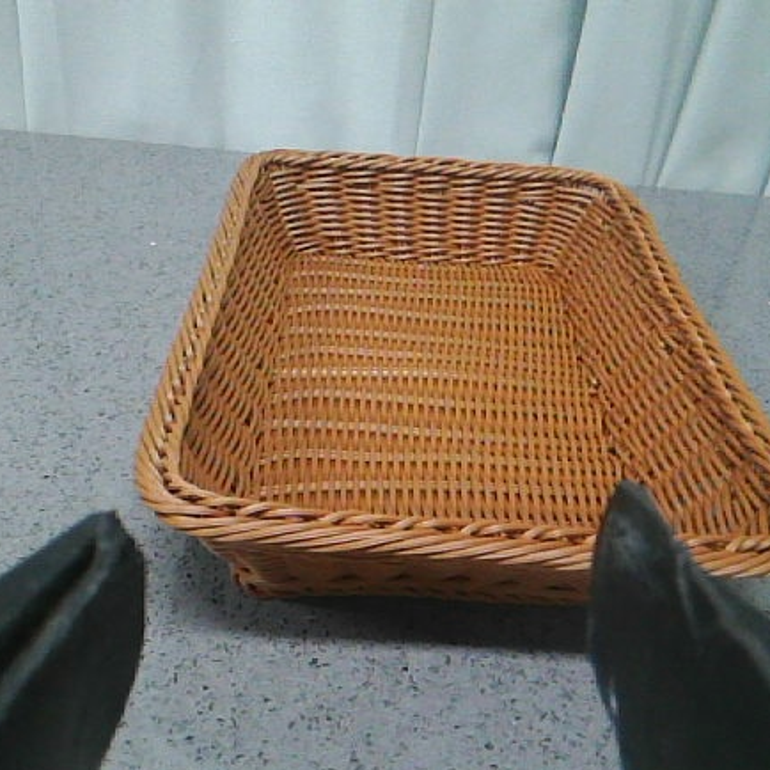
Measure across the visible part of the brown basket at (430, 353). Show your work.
Physical size ≈ 24.5 cm
Edge pixels: (164, 370), (742, 383)
Size in the image = √((742 - 164)² + (383 - 370)²) = 578 px
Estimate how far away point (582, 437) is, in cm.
43.1
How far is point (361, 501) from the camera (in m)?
0.38
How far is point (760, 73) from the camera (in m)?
0.72
